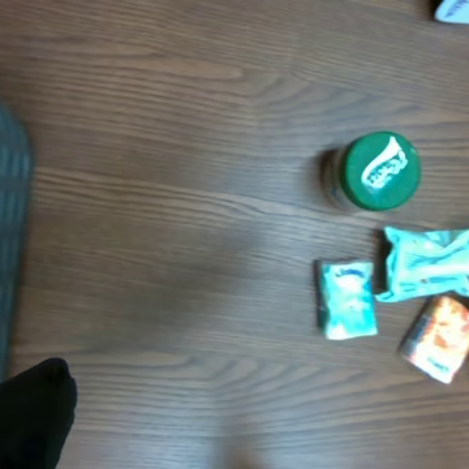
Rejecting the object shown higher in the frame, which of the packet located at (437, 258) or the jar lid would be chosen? the packet
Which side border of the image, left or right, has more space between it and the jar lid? left
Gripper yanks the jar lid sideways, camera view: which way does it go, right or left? left
